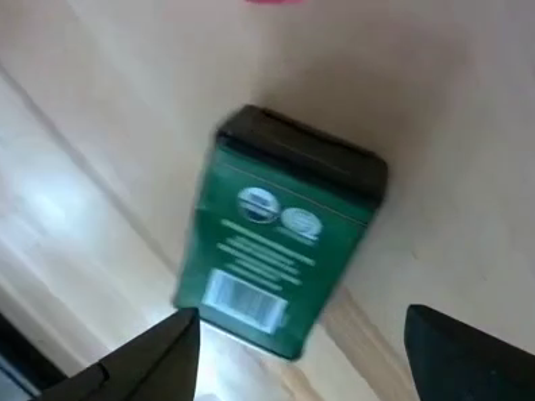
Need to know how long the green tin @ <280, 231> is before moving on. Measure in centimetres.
8.4 cm end to end.
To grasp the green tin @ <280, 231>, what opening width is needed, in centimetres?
It's about 5.5 cm across.
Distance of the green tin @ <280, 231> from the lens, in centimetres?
About 14.7 cm from the camera.
